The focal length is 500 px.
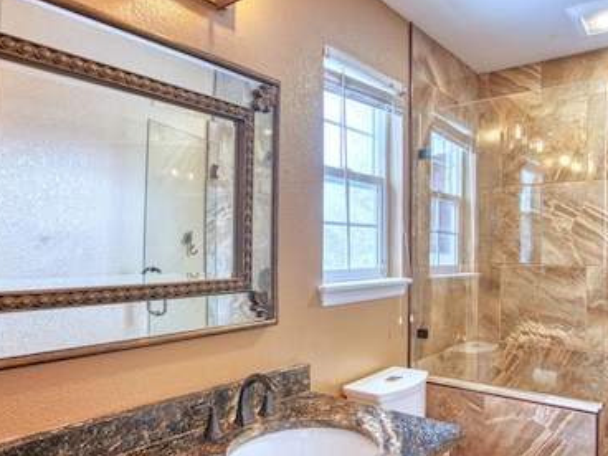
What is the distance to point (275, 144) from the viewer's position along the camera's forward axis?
5.27 feet

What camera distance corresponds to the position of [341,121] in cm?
198

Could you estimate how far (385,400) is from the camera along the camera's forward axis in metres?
1.82

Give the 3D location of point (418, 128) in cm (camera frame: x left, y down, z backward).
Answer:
(-55, -48, -241)

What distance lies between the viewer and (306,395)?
1.66m

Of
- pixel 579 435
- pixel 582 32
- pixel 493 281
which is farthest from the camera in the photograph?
pixel 493 281

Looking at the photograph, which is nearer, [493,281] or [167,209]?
[167,209]

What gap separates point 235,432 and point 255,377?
0.15 metres

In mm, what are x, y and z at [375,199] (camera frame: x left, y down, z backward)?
(-317, -124, -2195)

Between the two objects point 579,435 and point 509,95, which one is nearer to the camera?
point 579,435

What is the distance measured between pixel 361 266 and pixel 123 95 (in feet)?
3.92

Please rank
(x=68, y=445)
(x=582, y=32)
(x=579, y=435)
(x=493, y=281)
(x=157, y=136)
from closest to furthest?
(x=68, y=445) → (x=157, y=136) → (x=579, y=435) → (x=582, y=32) → (x=493, y=281)

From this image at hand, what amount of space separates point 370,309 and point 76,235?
4.22 ft

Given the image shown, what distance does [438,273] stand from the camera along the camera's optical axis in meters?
2.56

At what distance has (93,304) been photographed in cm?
113

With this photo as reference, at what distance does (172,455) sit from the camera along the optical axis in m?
1.16

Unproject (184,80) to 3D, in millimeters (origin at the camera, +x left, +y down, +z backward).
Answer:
(320, -393, -1356)

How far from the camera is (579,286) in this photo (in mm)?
2700

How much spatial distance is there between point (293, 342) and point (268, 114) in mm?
758

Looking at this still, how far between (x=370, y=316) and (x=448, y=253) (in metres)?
0.79

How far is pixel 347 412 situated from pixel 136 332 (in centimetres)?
68

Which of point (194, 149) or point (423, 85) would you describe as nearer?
point (194, 149)

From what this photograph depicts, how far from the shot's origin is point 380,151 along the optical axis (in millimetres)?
2224
